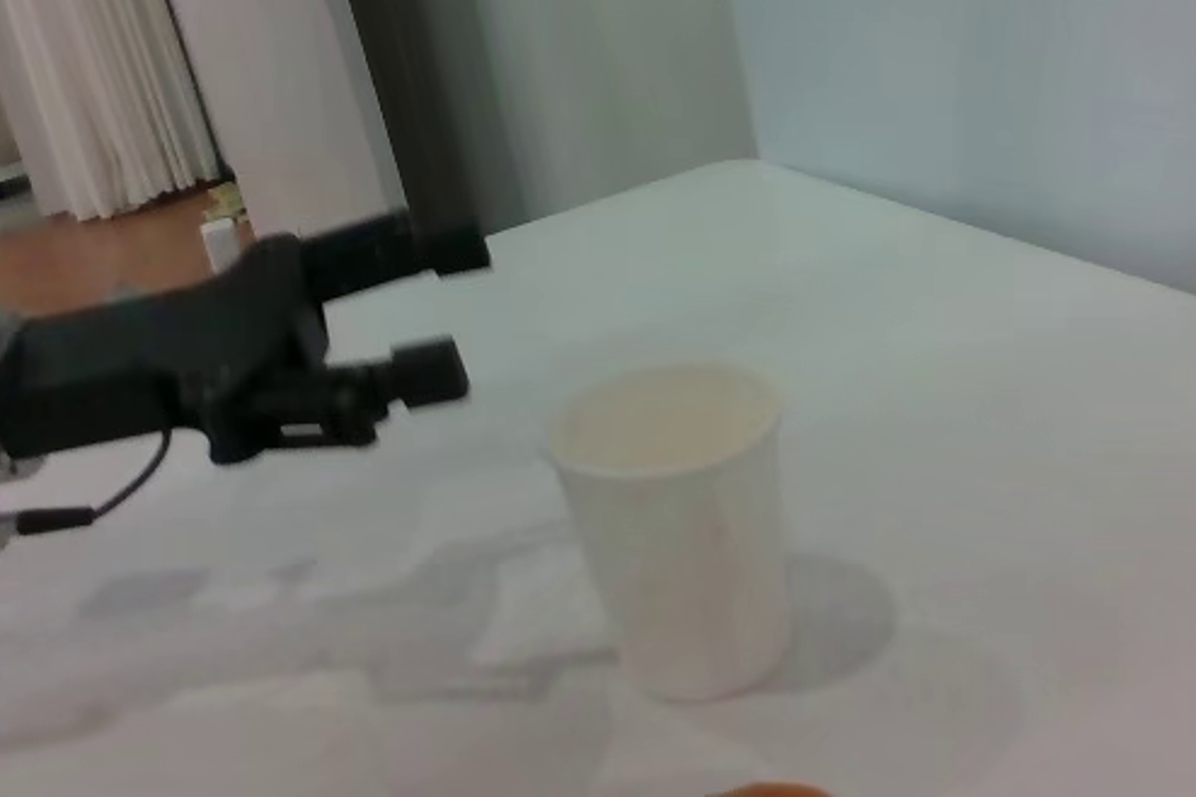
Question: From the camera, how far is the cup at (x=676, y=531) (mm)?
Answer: Estimated at 403 mm.

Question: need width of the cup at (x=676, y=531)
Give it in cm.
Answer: I'd estimate 5.8 cm.

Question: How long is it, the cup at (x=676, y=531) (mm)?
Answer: Around 97 mm long.

